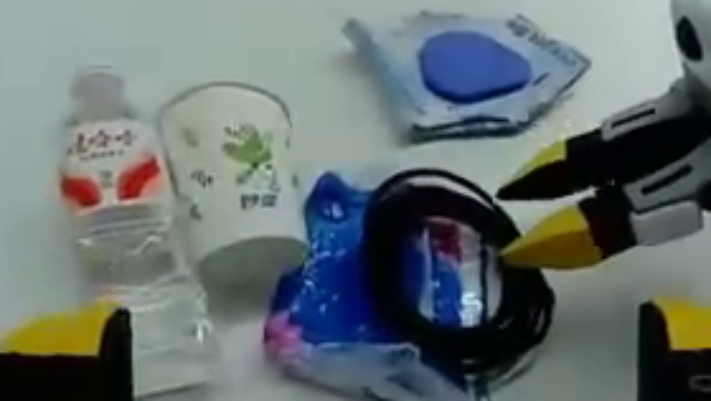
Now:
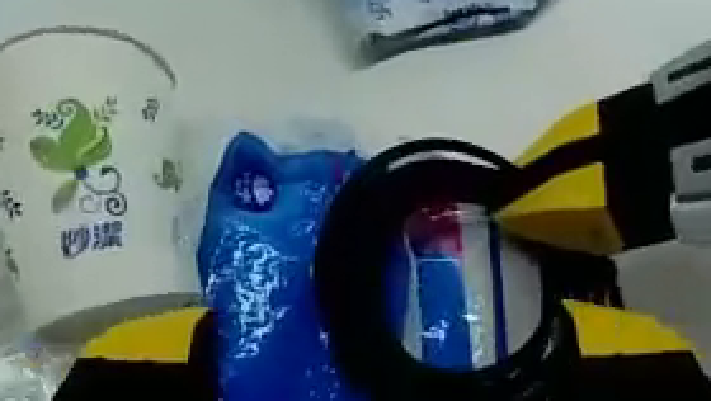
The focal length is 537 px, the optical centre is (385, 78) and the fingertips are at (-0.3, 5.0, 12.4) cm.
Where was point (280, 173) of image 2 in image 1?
[350, 201]
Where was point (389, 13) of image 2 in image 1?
[425, 113]
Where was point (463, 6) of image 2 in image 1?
[475, 114]
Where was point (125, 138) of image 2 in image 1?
[278, 153]
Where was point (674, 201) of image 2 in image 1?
[633, 215]
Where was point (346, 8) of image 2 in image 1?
[396, 106]
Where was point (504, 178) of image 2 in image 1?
[495, 218]
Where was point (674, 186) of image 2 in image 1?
[632, 206]
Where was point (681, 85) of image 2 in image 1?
[620, 129]
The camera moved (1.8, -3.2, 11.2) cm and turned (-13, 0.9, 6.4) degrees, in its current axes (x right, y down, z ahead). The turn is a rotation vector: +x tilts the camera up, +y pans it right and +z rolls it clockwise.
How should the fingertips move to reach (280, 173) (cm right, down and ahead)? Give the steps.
Same point in image 1: (350, 201)
Lens distortion: small
With the camera's turn undone = (350, 201) rotated by (13, -0.9, -6.4) degrees = (349, 81)
Parallax in y = 81 - 173 = -92 px
Pixels from centre = 81 - 78 = 3 px
Depth = (focal length * move down - pixels from centre * move ahead) / parallax = (537 * (-3.2) - 3 * 11.2) / (-92) = (-1718.4 - 33.6) / (-92) = -1752 / (-92) = 19.0 cm
Right of the camera ≈ -3.8 cm
Down from the camera ≈ 3.5 cm
Offset = (right, down, depth) - fingertips = (-3.8, 3.5, 19.0) - (-0.3, 5.0, 12.4) = (-3.5, -1.5, 6.6) cm
If I closed now, would that point be between the fingertips? no
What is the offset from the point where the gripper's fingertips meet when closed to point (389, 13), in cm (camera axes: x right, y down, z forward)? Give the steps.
Same point in image 1: (425, 113)
Lens distortion: small
With the camera's turn undone = (425, 113) rotated by (13, -0.9, -6.4) degrees = (414, -14)
Parallax in y = -14 - 13 = -27 px
Pixels from centre = -14 - 78 = -92 px
Depth = (focal length * move down - pixels from centre * move ahead) / parallax = (537 * (-3.2) - (-92) * 11.2) / (-27) = (-1718.4 - (-1030.4)) / (-27) = -688 / (-27) = 25.5 cm
Right of the camera = (x - centre x) * depth / focal length = (389 - 385) * 25.5 / 537 = 0.2 cm
Down from the camera = (y - centre y) * depth / focal length = (13 - 78) * 25.5 / 537 = -3.1 cm
Offset = (right, down, depth) - fingertips = (0.2, -3.1, 25.5) - (-0.3, 5.0, 12.4) = (0.5, -8.1, 13.1) cm
If I closed now, would that point be between the fingertips? no
